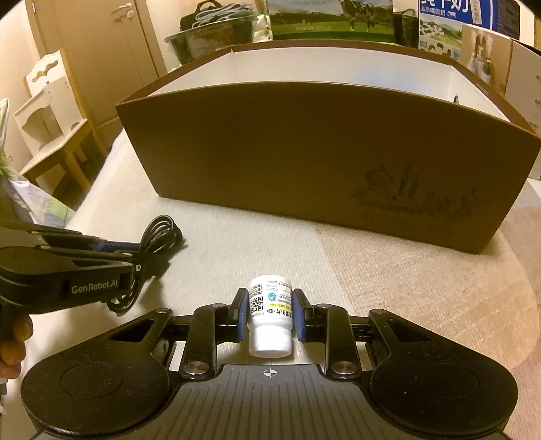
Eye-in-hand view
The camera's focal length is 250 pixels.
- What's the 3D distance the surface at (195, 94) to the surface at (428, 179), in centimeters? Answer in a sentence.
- Measured in 3D, the distance from the surface at (195, 94) to the surface at (428, 179) is 16.5cm.
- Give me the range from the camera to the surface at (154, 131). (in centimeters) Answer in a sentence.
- The distance from the camera to the surface at (154, 131) is 18.9cm.
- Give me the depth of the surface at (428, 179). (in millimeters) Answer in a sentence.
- The distance from the camera to the surface at (428, 179) is 137mm.
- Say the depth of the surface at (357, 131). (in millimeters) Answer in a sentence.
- Along the camera's viewing axis, the surface at (357, 131) is 134mm out.
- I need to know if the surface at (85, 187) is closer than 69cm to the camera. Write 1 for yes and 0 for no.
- 0
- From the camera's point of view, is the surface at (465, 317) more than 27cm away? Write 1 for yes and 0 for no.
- 0
